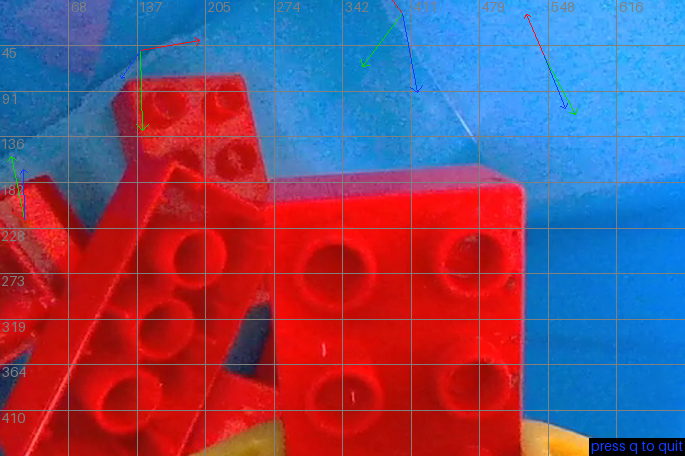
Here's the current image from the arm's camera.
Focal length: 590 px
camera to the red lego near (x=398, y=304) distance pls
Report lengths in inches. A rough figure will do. 3 inches
